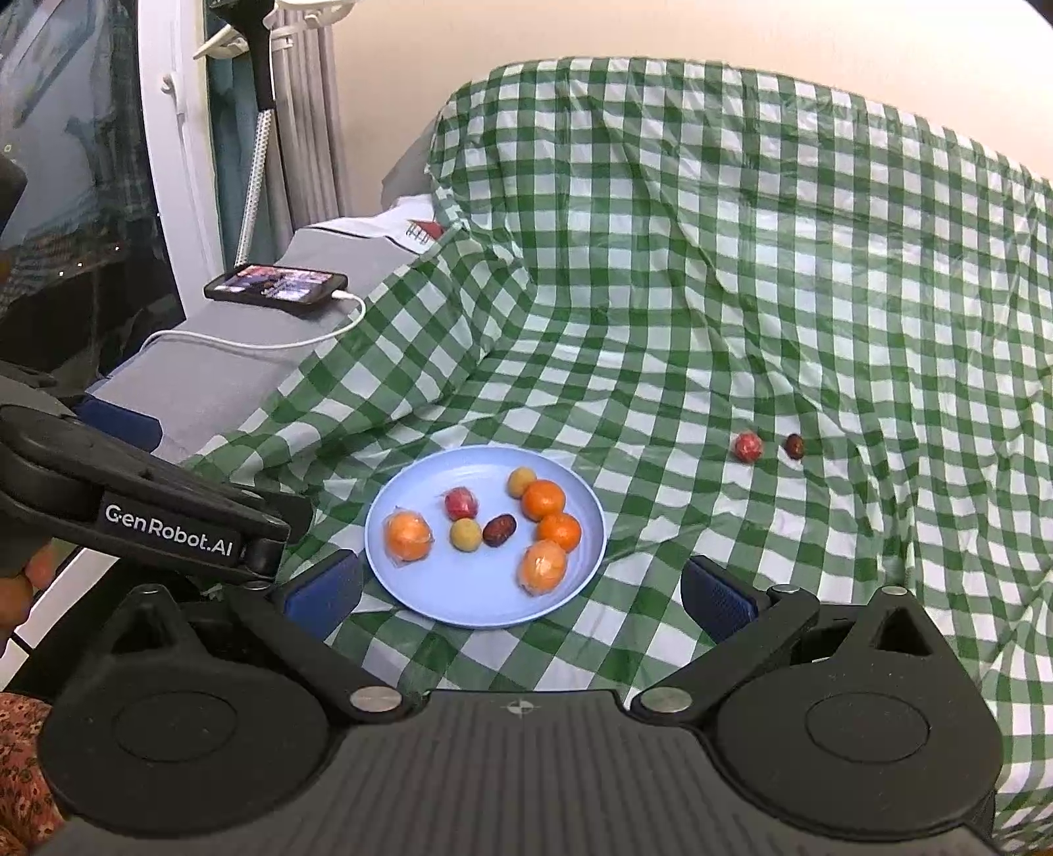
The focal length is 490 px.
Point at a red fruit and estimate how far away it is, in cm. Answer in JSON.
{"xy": [462, 504], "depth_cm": 41.2}
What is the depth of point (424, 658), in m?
0.32
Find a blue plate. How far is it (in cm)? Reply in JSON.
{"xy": [466, 590], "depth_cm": 37.1}
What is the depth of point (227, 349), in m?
0.38
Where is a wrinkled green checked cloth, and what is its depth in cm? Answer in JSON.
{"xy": [674, 257], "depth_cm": 63.9}
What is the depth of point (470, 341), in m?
0.61
